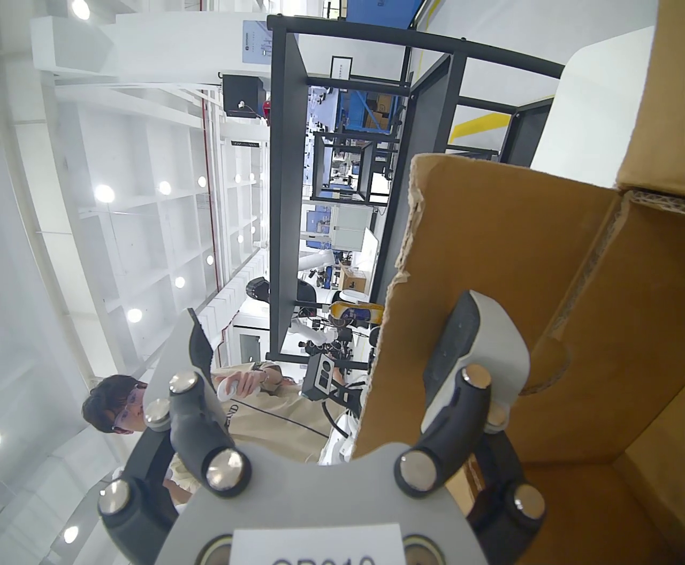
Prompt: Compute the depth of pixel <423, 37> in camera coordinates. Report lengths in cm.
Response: 39.7

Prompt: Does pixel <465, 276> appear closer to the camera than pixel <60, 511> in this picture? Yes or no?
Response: yes

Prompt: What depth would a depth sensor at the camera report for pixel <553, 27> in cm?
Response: 99.8

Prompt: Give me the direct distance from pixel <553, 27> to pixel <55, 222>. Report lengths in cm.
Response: 470.2

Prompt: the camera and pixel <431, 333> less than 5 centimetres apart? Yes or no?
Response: no

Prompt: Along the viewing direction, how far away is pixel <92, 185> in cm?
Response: 320.3

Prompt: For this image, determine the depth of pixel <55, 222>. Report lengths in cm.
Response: 287.9

